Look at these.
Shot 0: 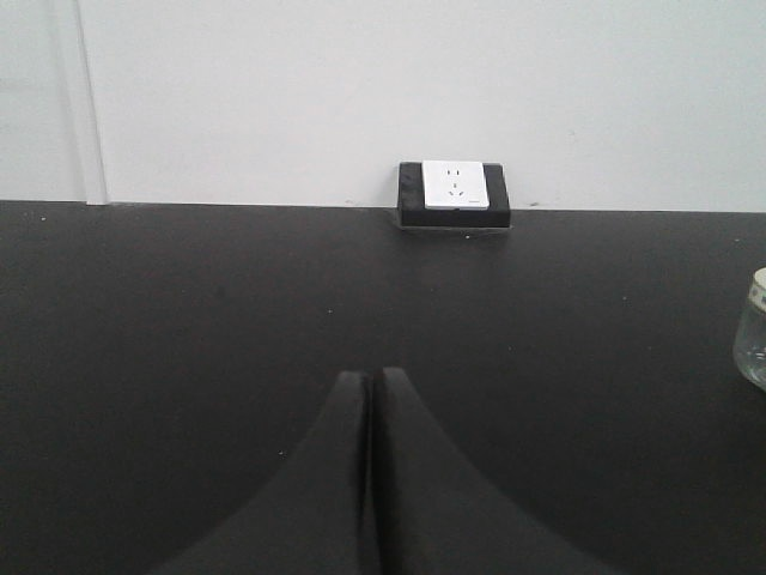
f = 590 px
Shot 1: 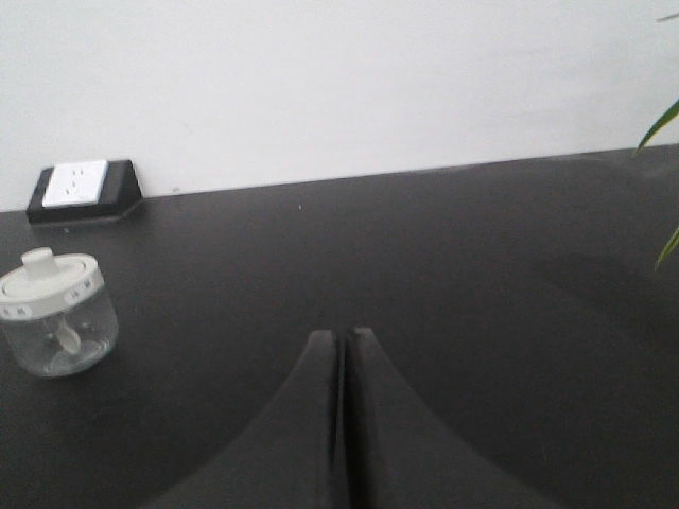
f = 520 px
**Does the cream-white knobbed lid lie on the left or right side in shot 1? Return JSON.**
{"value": "left"}

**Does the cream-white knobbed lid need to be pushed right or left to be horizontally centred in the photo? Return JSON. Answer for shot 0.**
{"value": "left"}

